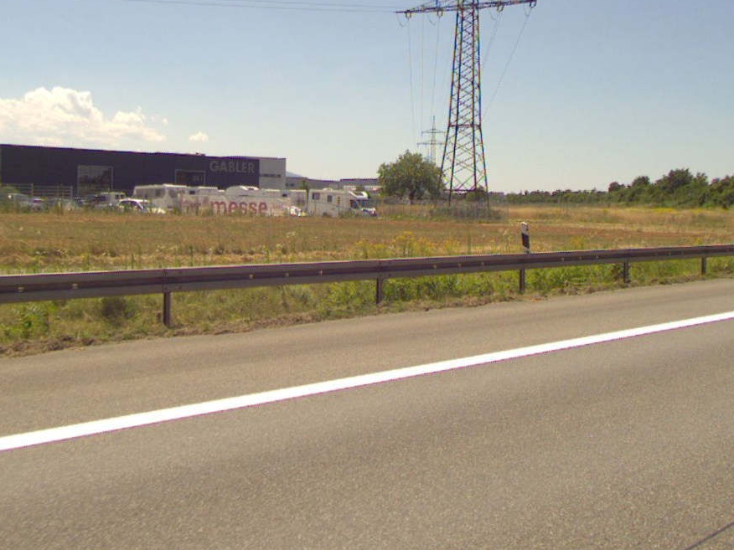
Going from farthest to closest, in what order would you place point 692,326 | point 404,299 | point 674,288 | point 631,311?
point 674,288, point 404,299, point 631,311, point 692,326

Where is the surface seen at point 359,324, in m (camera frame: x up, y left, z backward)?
(-0.63, 0.12, -11.14)

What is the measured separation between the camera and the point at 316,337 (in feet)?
32.4

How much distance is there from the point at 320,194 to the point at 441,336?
221 ft

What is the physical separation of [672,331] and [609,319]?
1.07 meters

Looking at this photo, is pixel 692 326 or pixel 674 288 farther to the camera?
pixel 674 288

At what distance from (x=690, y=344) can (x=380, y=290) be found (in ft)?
17.0

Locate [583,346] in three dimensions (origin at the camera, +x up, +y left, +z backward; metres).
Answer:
(-0.75, -2.39, -9.64)

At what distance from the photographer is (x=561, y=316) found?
12.2m

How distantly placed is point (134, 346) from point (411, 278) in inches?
329

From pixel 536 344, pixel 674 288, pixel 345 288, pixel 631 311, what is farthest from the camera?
pixel 674 288

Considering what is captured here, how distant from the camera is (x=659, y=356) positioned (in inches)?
353

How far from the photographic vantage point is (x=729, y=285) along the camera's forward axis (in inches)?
703

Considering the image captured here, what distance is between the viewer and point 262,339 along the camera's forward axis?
383 inches

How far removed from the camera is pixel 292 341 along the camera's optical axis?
31.4 ft

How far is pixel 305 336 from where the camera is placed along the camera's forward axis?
10.0 metres

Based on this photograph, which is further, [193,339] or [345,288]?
[345,288]

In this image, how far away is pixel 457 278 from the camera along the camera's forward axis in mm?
17592

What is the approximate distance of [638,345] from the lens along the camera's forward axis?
9756 millimetres

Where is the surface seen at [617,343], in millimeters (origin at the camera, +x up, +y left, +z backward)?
(-733, -2804, -9806)

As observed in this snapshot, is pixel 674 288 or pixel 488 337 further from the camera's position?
pixel 674 288

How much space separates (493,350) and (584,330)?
1827 millimetres

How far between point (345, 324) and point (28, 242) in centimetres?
995
